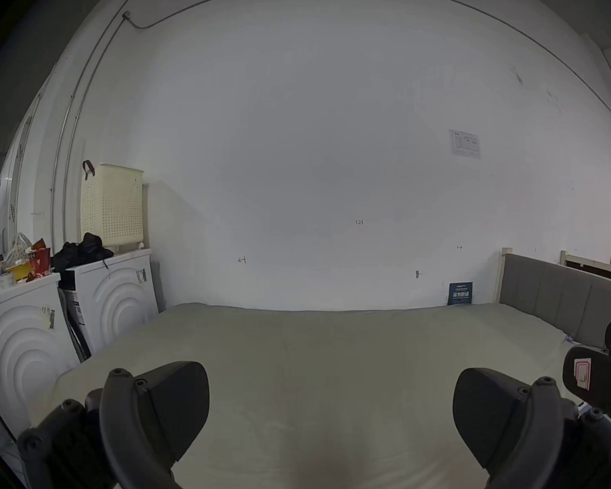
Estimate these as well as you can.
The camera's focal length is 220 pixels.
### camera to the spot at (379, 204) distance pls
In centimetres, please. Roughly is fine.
109

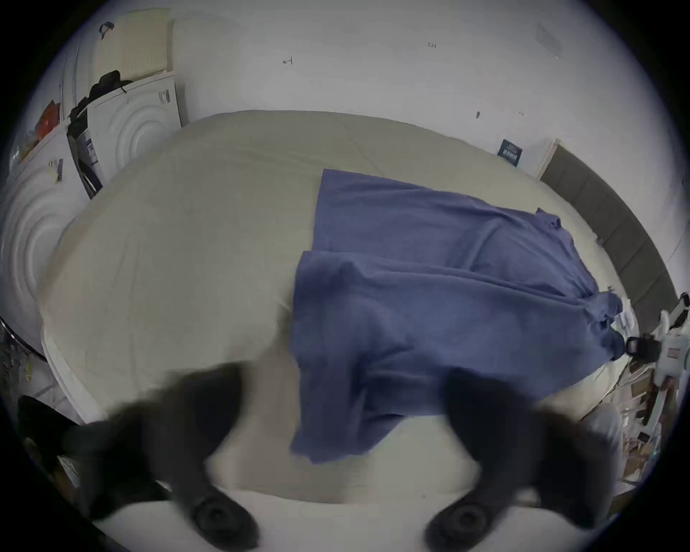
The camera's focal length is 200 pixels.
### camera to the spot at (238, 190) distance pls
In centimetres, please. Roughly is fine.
25

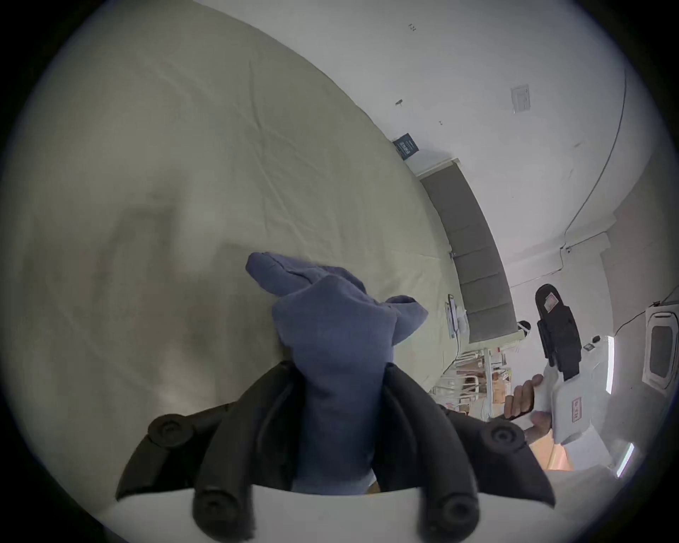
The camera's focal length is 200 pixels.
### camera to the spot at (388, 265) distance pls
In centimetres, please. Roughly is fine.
35

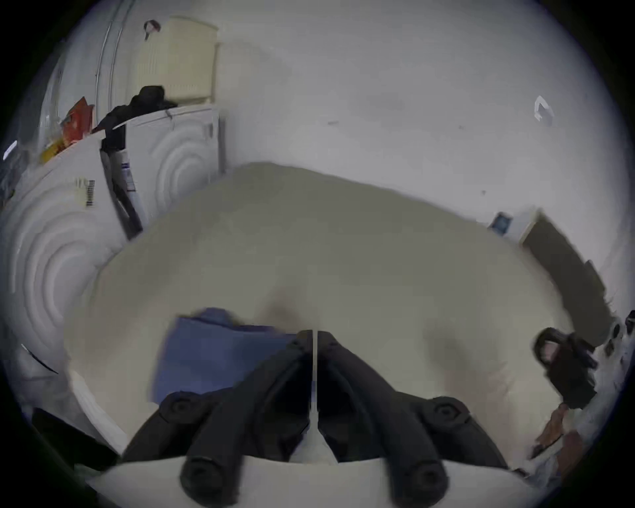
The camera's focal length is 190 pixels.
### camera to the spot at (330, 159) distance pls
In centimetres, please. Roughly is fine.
90

